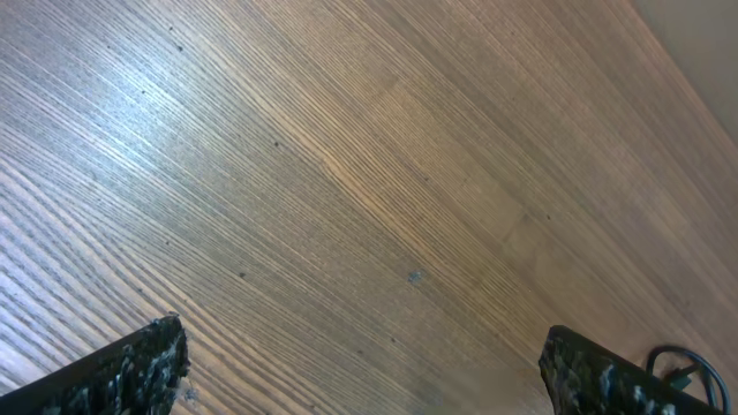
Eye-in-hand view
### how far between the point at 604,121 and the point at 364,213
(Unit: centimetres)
28.1 centimetres.

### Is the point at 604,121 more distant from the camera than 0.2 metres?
Yes.

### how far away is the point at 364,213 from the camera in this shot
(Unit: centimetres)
28.4 centimetres.

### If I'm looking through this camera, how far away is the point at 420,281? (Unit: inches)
11.7 inches.

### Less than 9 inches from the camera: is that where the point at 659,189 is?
No.

